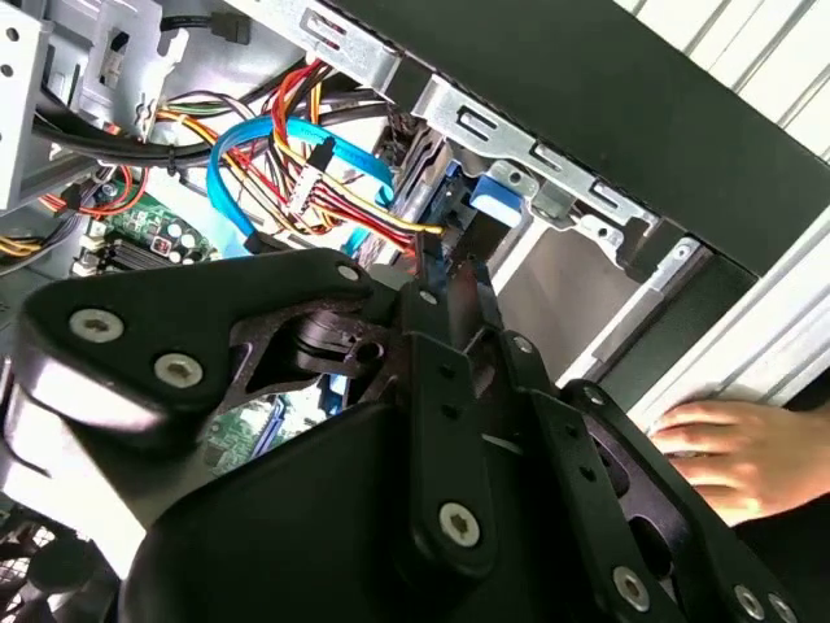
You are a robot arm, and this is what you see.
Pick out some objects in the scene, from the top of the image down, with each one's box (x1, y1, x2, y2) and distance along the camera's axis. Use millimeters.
1. black cable connector: [210, 12, 252, 45], 277 mm
2. blue flat cable: [206, 117, 393, 238], 140 mm
3. black cable connector: [307, 136, 336, 173], 154 mm
4. blue plastic latch: [469, 175, 524, 228], 161 mm
5. black cable connector: [58, 183, 83, 213], 272 mm
6. green circuit board: [105, 195, 214, 260], 319 mm
7. blue flat cable: [341, 227, 370, 258], 262 mm
8. green circuit board: [204, 398, 272, 475], 408 mm

